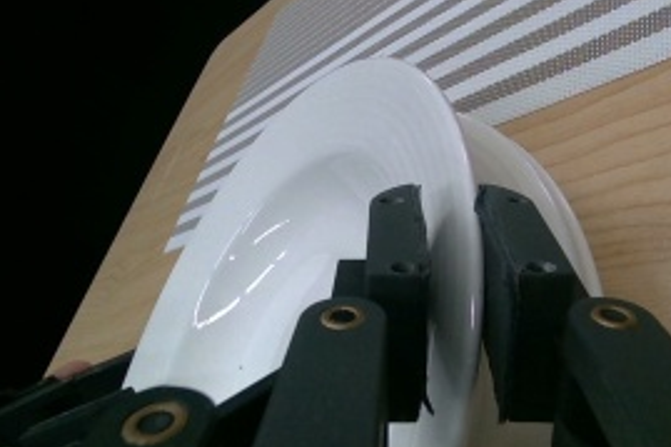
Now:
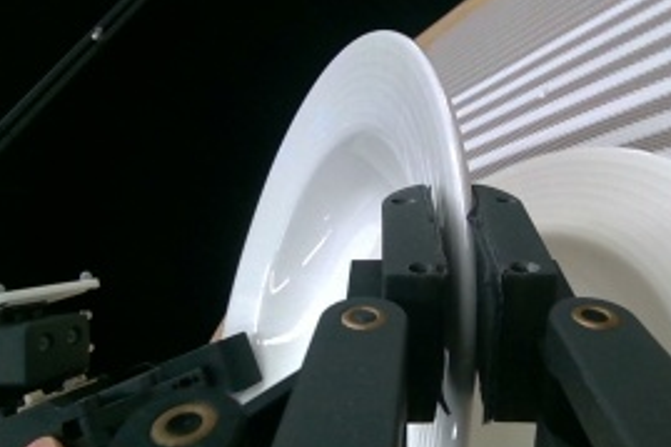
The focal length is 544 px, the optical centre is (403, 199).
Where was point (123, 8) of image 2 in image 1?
out of view
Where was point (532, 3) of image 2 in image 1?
out of view
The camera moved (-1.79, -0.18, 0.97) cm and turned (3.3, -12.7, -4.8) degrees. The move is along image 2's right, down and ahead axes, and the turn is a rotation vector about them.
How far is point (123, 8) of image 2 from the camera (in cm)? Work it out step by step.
In image 1: out of view, so can't triangulate
Estimated depth ≈ 118.0 cm
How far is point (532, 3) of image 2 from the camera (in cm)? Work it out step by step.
In image 1: out of view, so can't triangulate
Estimated depth ≈ 44.2 cm
